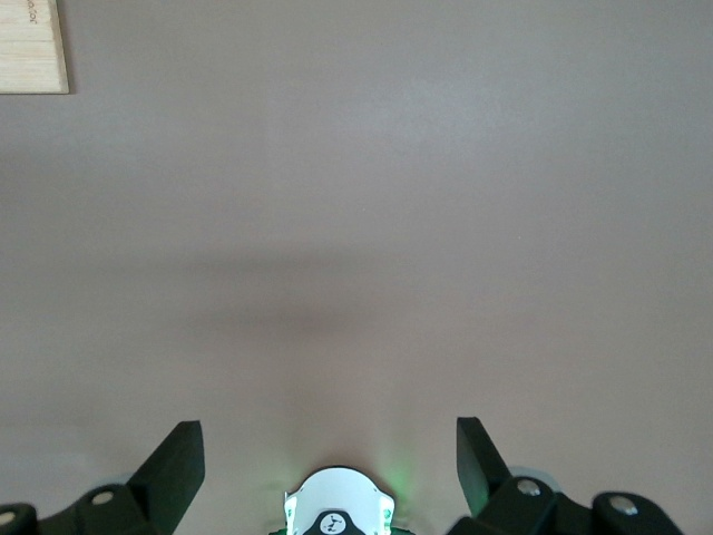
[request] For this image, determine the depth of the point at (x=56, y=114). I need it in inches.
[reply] roughly 24.1 inches
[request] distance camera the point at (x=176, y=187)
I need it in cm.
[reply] roughly 63.3 centimeters
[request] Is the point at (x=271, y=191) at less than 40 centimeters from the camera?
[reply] no
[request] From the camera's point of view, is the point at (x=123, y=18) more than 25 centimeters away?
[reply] yes
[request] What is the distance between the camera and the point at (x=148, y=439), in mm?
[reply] roughly 733 millimeters
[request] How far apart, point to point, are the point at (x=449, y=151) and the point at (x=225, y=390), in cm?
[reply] roughly 51.5 centimeters
